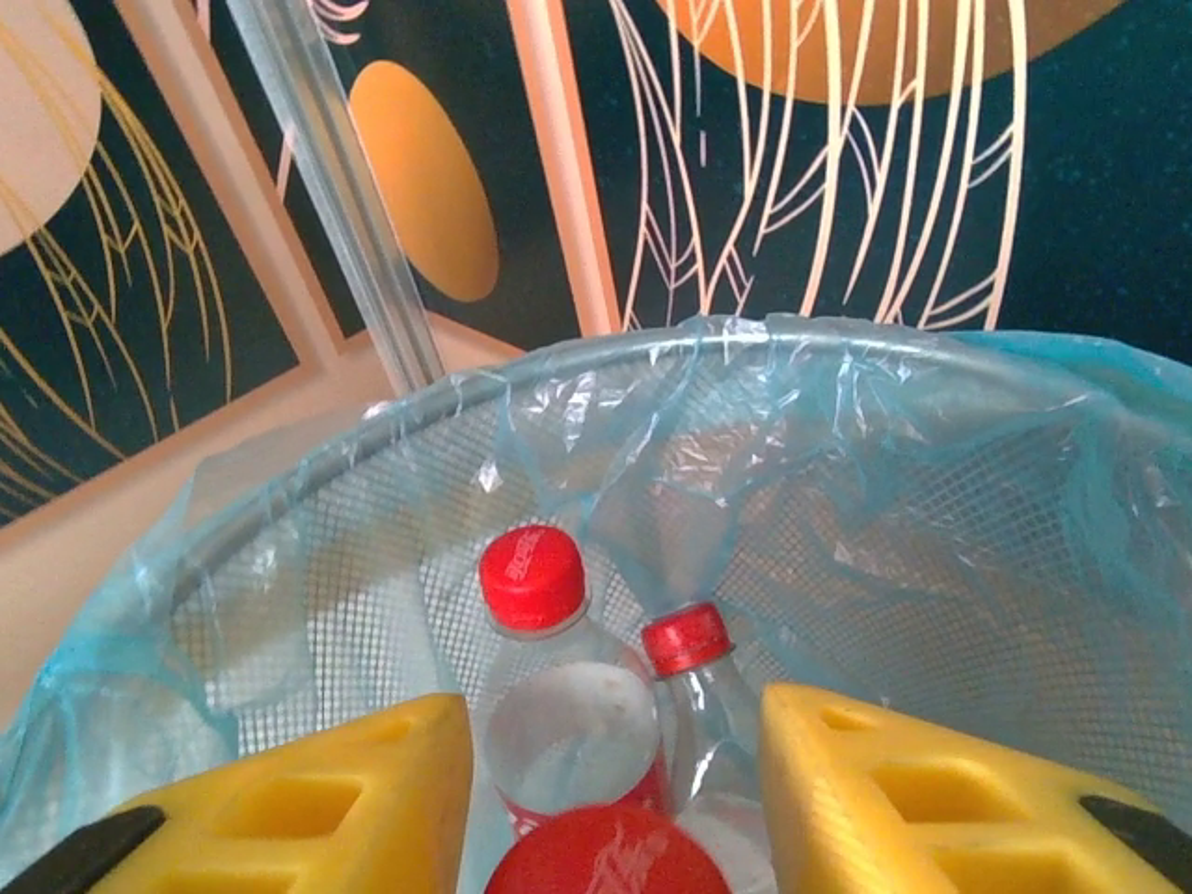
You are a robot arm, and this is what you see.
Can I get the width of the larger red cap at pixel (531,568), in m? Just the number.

0.029

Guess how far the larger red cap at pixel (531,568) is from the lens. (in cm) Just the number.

20.8

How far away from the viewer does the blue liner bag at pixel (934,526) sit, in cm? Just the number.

20.6

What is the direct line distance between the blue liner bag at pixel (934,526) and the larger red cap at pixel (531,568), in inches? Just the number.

4.5

